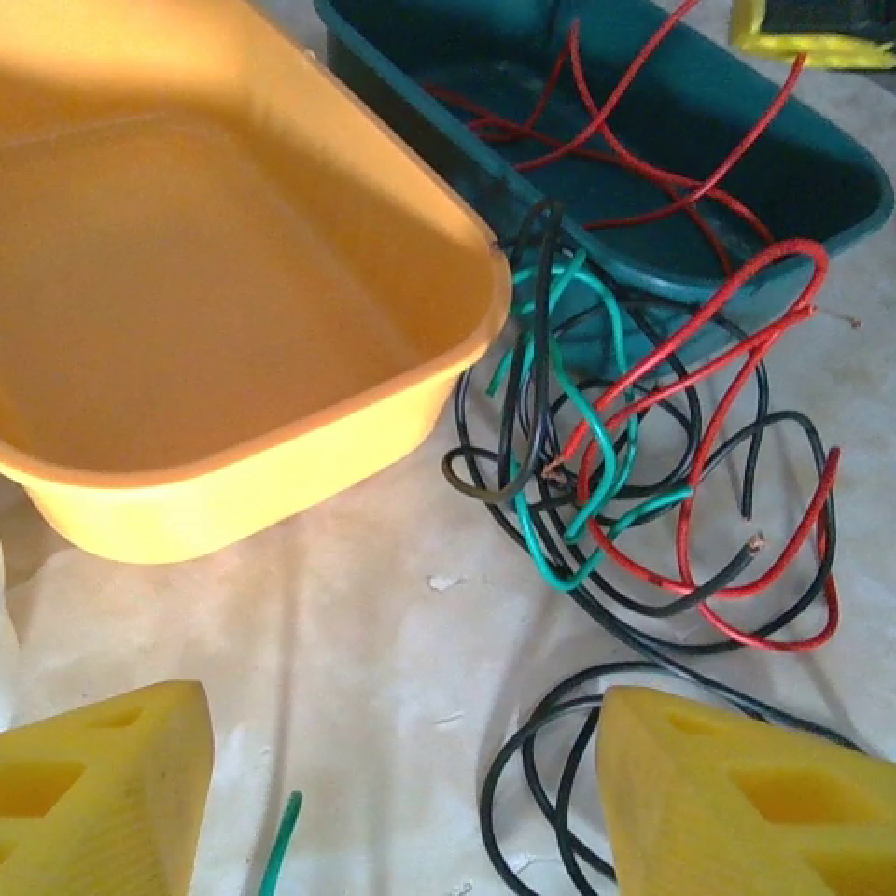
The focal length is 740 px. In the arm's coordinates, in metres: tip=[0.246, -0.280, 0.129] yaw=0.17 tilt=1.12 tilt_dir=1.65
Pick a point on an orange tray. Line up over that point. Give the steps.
Orange tray: pixel (243, 469)
Where the gripper would land: (320, 861)
Error right in the picture ≈ -0.028 m
Error up in the picture ≈ 0.073 m
Picture right, in the arm's axes = (cos(yaw), sin(yaw)) = (cos(0.17), sin(0.17)) = (0.986, 0.169)
Picture up, in the arm's axes = (-sin(yaw), cos(yaw)) = (-0.169, 0.986)
Move = error right × picture right + error up × picture up = -0.028 × (0.986, 0.169) + 0.073 × (-0.169, 0.986) = (-0.040, 0.067) m
New position = tip + move = (0.246, -0.280) + (-0.040, 0.067) = (0.206, -0.213) m
Distance to move = √((-0.040)² + 0.067²) = 0.078 m
Lined up to begin with (within 0.02 m)? 0.078 ≥ 0.02, so no
